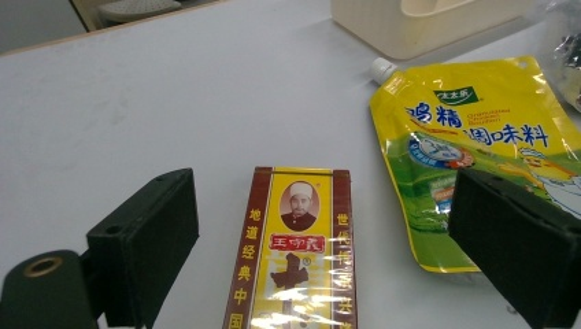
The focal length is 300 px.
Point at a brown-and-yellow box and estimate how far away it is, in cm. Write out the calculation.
Position in the image: (293, 280)
Endpoints: (239, 248), (352, 248)
Size in the image = 352 − 239 = 113 px
Physical size ≈ 5.7 cm
Distance from the camera = focal length × physical size ÷ size in the image = 300 × 5.7 ÷ 113 = 15.1 cm
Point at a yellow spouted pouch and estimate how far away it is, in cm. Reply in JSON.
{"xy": [465, 114], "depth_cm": 23.6}
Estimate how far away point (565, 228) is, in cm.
6.2
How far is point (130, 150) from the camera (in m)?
0.23
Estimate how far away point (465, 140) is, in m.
0.21
